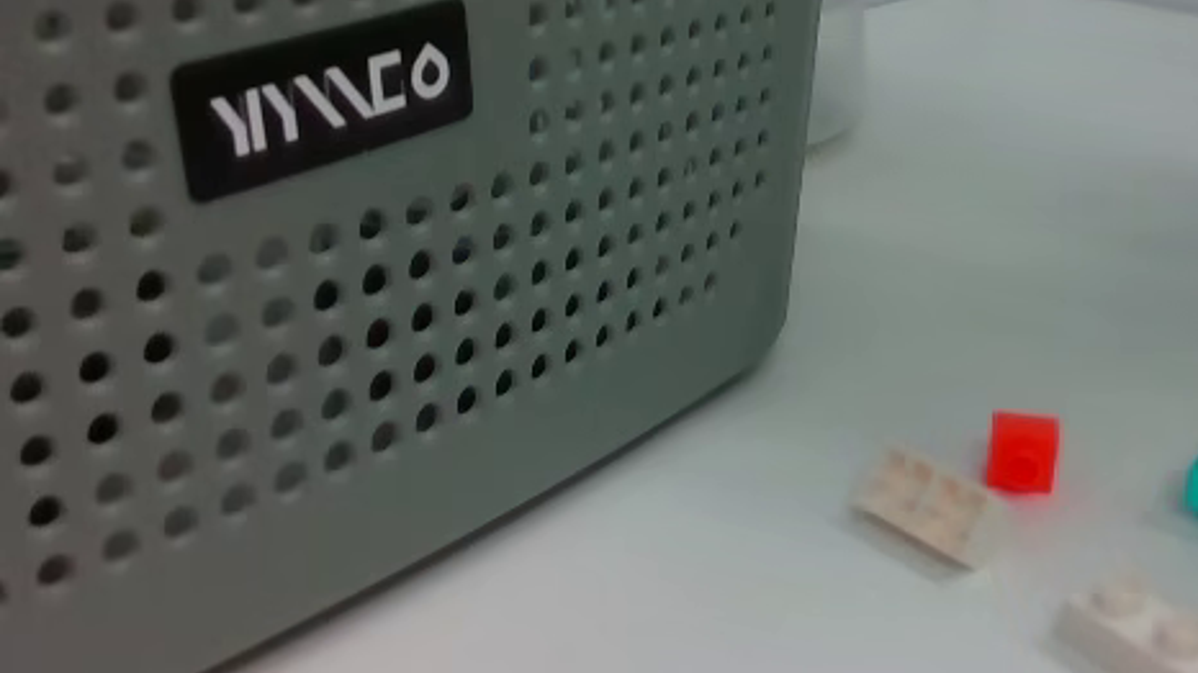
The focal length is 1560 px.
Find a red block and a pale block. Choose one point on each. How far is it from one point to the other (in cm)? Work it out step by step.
Red block: at (1024, 440), depth ≈ 36.0 cm
Pale block: at (944, 512), depth ≈ 33.3 cm
Offset in the image plane ≈ 2.5 cm
Depth offset = 36.0 - 33.3 = 2.7 cm
Distance = √(offset in the image plane² + depth offset²) = √(2.5² + 2.7²) = 3.7 cm
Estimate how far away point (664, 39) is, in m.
0.33
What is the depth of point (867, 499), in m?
0.34
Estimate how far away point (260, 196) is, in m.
0.25
